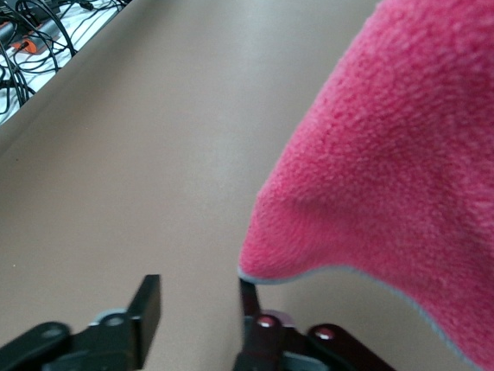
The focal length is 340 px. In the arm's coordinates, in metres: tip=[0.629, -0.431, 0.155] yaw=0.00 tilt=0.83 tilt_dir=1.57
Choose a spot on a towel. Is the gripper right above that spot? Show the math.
Towel: at (377, 188)
Spot straight below the gripper: (212, 366)
Gap right in the picture ≈ 0.068 m
Gap up in the picture ≈ 0.009 m
Picture right, in the arm's axes = (cos(yaw), sin(yaw)) = (cos(0.00), sin(0.00)) = (1.000, 0.000)
Picture up, in the arm's axes = (-sin(yaw), cos(yaw)) = (0.000, 1.000)
Move = gap right × picture right + gap up × picture up = 0.068 × (1.000, 0.000) + 0.009 × (0.000, 1.000) = (0.068, 0.009) m
New position = tip + move = (0.629, -0.431) + (0.068, 0.009) = (0.697, -0.422) m
Distance to move = √(0.068² + 0.009²) = 0.069 m
Lined up (within 0.02 m)? 0.069 ≥ 0.02, so no
